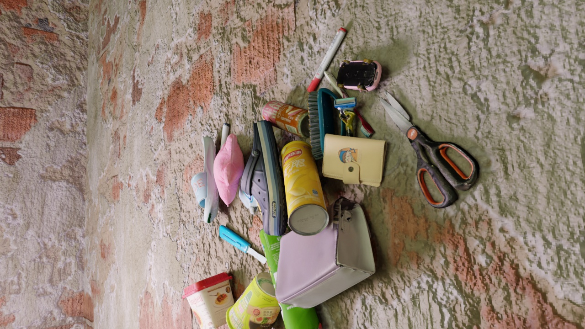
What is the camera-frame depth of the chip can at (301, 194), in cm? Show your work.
Edge pixels: (299, 140), (310, 235)
Real size across the line of sight ≈ 17.9 cm
Apparent size = √((310 - 299)² + (235 - 140)²) = 96 px
Focal length ≈ 420 px
Depth = focal length × real size / apparent size = 420 × 17.9 / 96 = 78.3 cm
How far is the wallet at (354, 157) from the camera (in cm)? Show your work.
Edge pixels: (322, 157), (384, 164)
Real size across the line of sight ≈ 11.0 cm
Apparent size = √((384 - 322)² + (164 - 157)²) = 62 px
Depth = focal length × real size / apparent size = 420 × 11.0 / 62 = 74.5 cm
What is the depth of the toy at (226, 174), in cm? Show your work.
Edge pixels: (236, 136), (219, 196)
Real size across the line of sight ≈ 16.0 cm
Apparent size = √((236 - 219)² + (196 - 136)²) = 62 px
Depth = focal length × real size / apparent size = 420 × 16.0 / 62 = 108.4 cm
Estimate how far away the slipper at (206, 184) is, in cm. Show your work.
Edge pixels: (204, 136), (209, 222)
Real size across the line of sight ≈ 24.0 cm
Apparent size = √((209 - 204)² + (222 - 136)²) = 86 px
Depth = focal length × real size / apparent size = 420 × 24.0 / 86 = 117.2 cm
